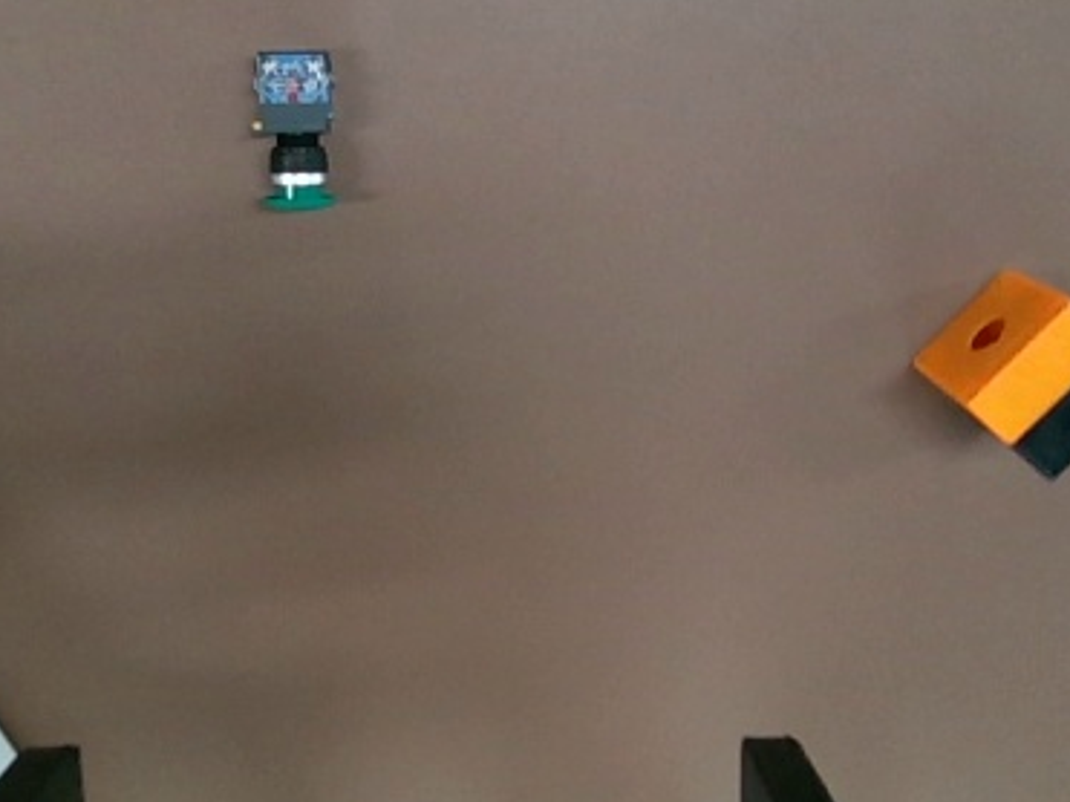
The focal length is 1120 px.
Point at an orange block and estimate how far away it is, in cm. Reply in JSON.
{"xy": [1022, 341], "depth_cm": 54.9}
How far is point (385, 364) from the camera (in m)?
0.616
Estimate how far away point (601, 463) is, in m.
0.635
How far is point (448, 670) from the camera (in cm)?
67.3
